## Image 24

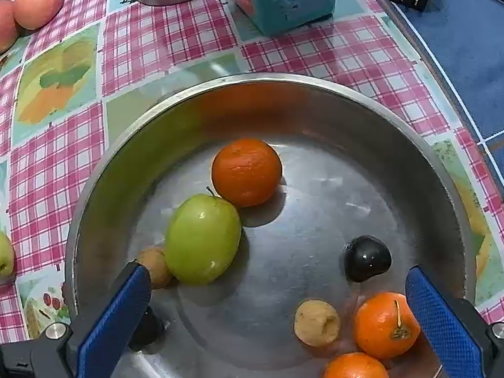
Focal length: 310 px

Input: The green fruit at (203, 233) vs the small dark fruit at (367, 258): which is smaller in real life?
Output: small dark fruit
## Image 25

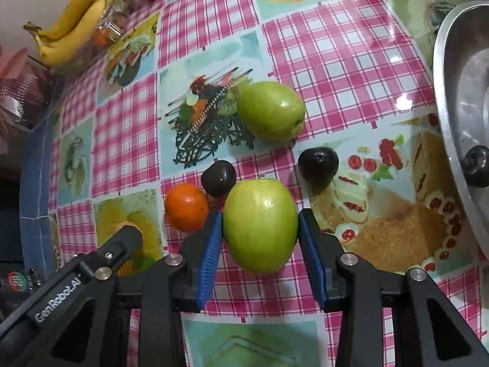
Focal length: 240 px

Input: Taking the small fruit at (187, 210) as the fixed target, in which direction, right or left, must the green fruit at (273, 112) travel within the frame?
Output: left
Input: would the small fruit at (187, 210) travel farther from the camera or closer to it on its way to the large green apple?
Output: closer
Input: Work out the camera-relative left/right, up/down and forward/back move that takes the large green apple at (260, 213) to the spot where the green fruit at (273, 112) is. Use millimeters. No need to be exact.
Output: right by 9, up by 50, forward by 49
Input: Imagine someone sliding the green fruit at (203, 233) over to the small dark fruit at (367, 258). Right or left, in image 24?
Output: right
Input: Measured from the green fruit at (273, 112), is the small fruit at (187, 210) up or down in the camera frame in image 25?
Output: down
